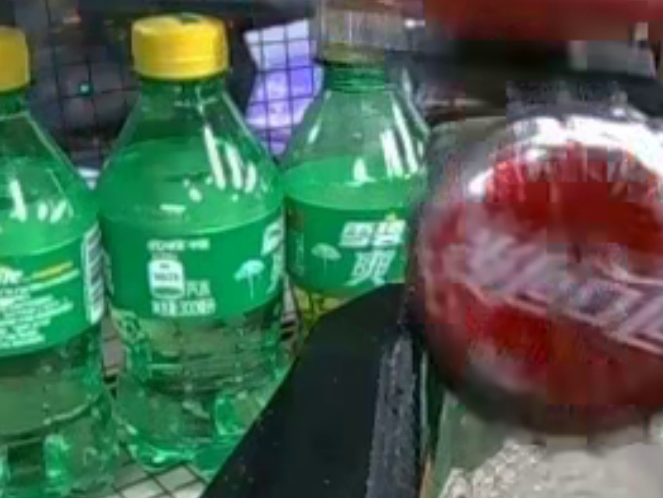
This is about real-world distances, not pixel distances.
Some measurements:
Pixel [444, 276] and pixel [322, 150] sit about eleven inches from each other.
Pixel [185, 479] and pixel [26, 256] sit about four inches from each other.
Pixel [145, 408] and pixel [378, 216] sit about four inches from each other.
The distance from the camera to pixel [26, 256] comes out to twelve inches.
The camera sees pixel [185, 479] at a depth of fifteen inches.
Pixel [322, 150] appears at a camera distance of fourteen inches.
